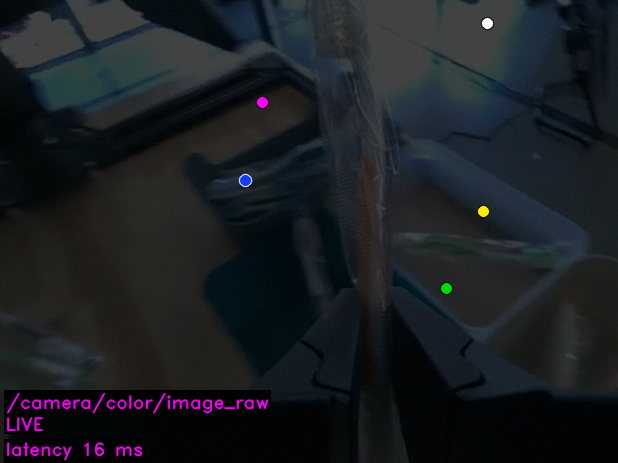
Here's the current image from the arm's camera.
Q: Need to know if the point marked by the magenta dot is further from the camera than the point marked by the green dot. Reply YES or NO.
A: YES
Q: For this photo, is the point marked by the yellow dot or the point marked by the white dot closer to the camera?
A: the point marked by the yellow dot
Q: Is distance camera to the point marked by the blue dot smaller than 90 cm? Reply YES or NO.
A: YES
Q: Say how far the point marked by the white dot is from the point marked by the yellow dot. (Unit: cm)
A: 261.1 cm
